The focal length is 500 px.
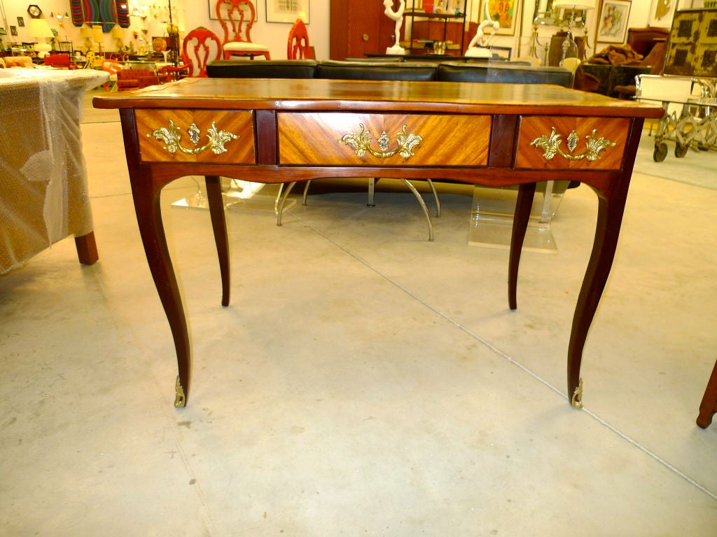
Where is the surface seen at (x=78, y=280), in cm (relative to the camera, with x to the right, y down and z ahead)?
(-104, 4, 185)

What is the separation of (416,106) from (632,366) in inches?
39.1

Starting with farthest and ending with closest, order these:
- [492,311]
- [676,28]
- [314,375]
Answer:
[676,28] → [492,311] → [314,375]

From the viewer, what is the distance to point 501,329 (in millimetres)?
1566

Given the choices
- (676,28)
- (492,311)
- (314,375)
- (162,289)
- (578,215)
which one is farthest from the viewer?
(676,28)

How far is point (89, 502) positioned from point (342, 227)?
5.72 ft

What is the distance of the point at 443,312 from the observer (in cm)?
167

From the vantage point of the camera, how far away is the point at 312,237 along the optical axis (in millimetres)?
2348

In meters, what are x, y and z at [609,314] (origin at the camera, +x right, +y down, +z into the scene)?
(0.84, 0.16, 1.67)

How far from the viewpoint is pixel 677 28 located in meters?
5.09

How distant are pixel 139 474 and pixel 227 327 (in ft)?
1.98

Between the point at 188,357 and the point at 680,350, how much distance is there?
1382mm

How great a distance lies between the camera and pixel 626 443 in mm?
1107

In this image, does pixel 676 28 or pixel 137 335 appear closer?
pixel 137 335

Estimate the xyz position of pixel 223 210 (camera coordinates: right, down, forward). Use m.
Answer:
(-0.41, -0.18, 1.52)

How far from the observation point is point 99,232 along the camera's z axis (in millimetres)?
2355

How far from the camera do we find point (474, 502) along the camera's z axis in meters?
0.95

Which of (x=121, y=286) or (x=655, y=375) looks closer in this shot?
(x=655, y=375)

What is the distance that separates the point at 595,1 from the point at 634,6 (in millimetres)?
927

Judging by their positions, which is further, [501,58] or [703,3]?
[703,3]

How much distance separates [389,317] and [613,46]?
8020 millimetres

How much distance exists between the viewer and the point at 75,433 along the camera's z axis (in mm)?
1100

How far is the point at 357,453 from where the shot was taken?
1063 millimetres
